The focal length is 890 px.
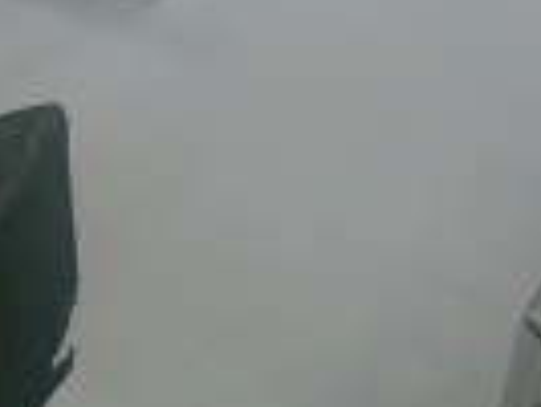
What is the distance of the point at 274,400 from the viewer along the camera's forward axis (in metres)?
0.223

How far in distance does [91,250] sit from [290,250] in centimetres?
5.8

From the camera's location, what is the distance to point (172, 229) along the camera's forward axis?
264 millimetres

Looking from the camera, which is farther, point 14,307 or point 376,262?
point 376,262

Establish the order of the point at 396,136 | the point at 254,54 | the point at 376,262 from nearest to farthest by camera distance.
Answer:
the point at 376,262
the point at 396,136
the point at 254,54

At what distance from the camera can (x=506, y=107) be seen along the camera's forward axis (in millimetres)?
296

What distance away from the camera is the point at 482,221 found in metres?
0.261

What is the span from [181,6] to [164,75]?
44 millimetres

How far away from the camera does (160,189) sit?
27.6 cm

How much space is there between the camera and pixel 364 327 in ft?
0.778

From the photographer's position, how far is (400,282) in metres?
0.247

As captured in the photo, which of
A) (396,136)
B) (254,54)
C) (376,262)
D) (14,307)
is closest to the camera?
(14,307)

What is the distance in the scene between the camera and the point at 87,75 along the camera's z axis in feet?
1.041

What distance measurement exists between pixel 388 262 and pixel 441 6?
13.0 centimetres

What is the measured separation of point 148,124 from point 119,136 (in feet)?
0.035

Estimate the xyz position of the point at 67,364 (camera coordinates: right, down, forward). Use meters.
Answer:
(-0.052, 0.041, 0.226)

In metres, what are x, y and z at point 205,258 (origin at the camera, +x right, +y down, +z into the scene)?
(-0.019, 0.016, 0.255)

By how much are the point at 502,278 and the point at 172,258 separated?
0.093 meters

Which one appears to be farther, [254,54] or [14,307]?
[254,54]

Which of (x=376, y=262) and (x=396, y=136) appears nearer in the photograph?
(x=376, y=262)

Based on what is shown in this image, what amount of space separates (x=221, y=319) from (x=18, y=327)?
0.528 feet

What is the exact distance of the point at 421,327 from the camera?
9.31 inches

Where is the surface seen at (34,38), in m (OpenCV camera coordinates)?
(-0.089, -0.063, 0.333)
